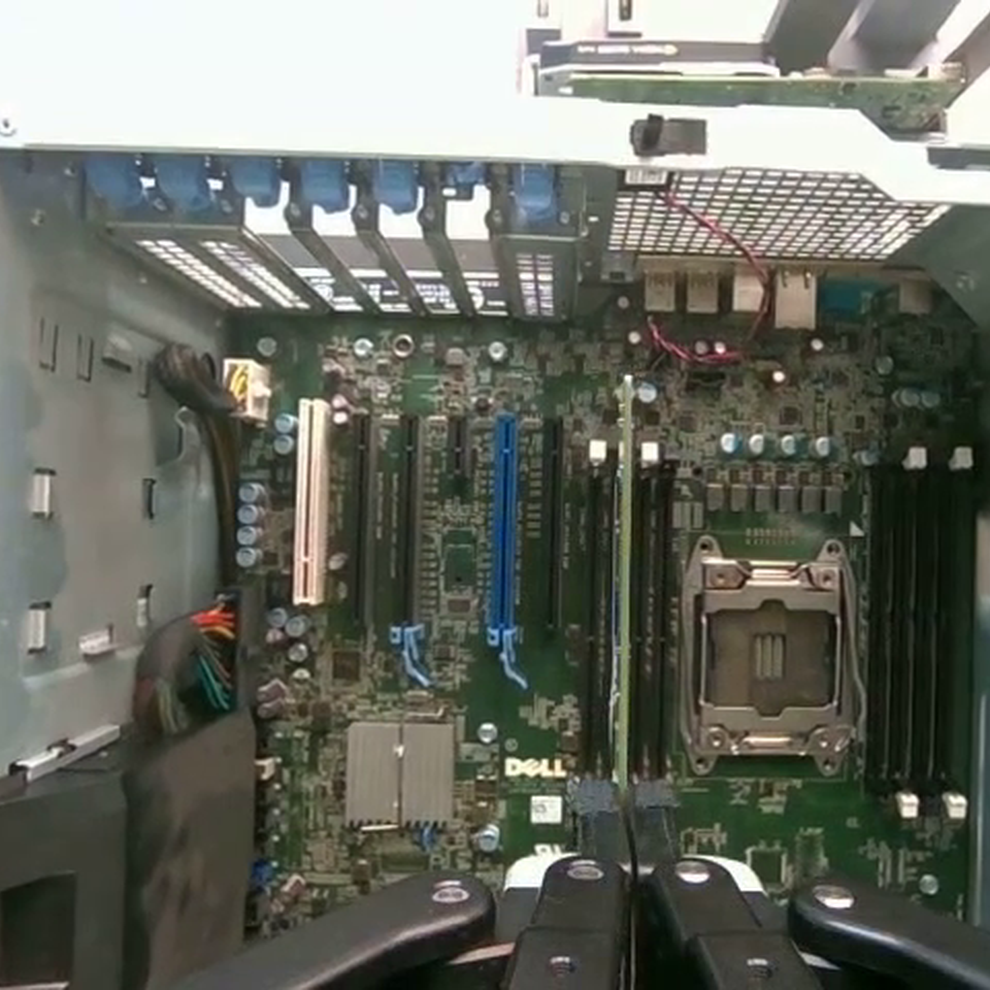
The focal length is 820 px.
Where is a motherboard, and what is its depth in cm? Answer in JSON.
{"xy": [562, 555], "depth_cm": 35.0}
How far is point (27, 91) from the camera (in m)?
0.202
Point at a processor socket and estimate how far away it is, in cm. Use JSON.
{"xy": [768, 623], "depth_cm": 35.1}
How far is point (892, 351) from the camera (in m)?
0.359
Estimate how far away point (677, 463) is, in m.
0.349
